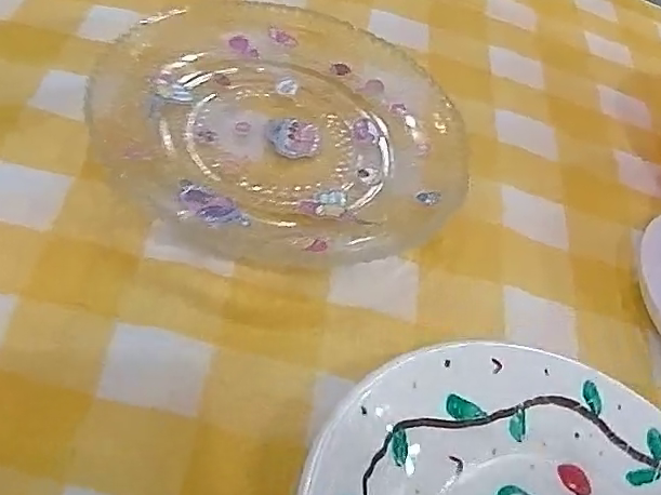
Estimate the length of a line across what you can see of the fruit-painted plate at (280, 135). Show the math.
Actual size ~ 14.6 cm
Opposite edges: (86, 112), (467, 157)
Apparent size = sqrt((467 - 86)**2 + (157 - 112)**2) = 384 px
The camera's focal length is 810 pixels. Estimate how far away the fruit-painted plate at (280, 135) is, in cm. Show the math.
Distance from the camera = focal length * actual size / apparent size = 810 * 14.6 / 384 = 30.8 cm
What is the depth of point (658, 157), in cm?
35.9
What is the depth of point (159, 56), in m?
0.298
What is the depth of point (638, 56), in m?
0.417
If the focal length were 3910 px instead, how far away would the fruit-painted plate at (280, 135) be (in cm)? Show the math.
Distance from the camera = focal length * actual size / apparent size = 3910 * 14.6 / 384 = 148.7 cm
